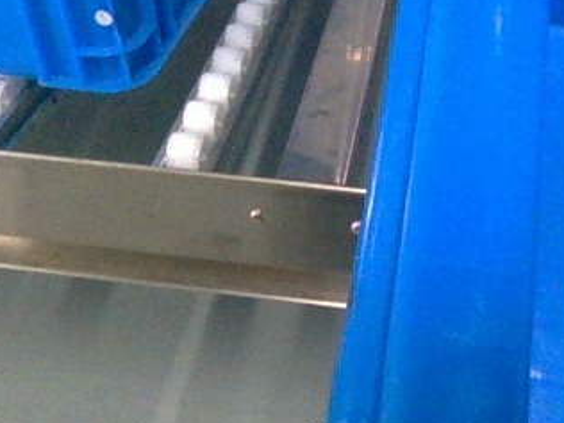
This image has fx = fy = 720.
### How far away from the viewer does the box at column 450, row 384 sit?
7cm

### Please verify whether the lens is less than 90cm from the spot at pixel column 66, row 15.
yep

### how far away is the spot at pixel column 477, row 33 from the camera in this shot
9cm

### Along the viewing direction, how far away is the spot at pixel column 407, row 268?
8cm

